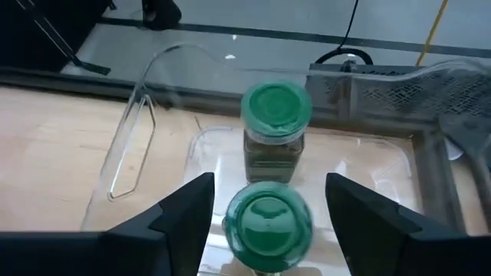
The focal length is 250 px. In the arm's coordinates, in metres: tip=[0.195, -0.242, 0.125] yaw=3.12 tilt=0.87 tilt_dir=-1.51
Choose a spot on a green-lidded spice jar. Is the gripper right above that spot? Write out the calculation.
Green-lidded spice jar: at (277, 103)
Going straight down, the gripper lands at: (270, 199)
Error right in the picture ≈ 0.007 m
Error up in the picture ≈ 0.062 m
Picture right, in the arm's axes = (cos(yaw), sin(yaw)) = (cos(3.12), sin(3.12)) = (-1.000, 0.022)
Picture up, in the arm's axes = (-sin(yaw), cos(yaw)) = (-0.022, -1.000)
Move = error right × picture right + error up × picture up = 0.007 × (-1.000, 0.022) + 0.062 × (-0.022, -1.000) = (-0.008, -0.062) m
Goal = tip + move = (0.195, -0.242) + (-0.008, -0.062) = (0.187, -0.304) m
Distance to move = √((-0.008)² + (-0.062)²) = 0.063 m
Lined up (within 0.02 m)? 0.063 ≥ 0.02, so no
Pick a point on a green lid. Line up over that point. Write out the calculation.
Green lid: at (268, 219)
Going straight down, the gripper lands at: (270, 199)
Error right in the picture ≈ -0.001 m
Error up in the picture ≈ -0.011 m
Picture right, in the arm's axes = (cos(yaw), sin(yaw)) = (cos(3.12), sin(3.12)) = (-1.000, 0.022)
Picture up, in the arm's axes = (-sin(yaw), cos(yaw)) = (-0.022, -1.000)
Move = error right × picture right + error up × picture up = -0.001 × (-1.000, 0.022) + (-0.011) × (-0.022, -1.000) = (0.001, 0.011) m
Goal = tip + move = (0.195, -0.242) + (0.001, 0.011) = (0.196, -0.231) m
Distance to move = √(0.001² + 0.011²) = 0.011 m
Already lined up (within 0.02 m)? 0.011 < 0.02, so yes
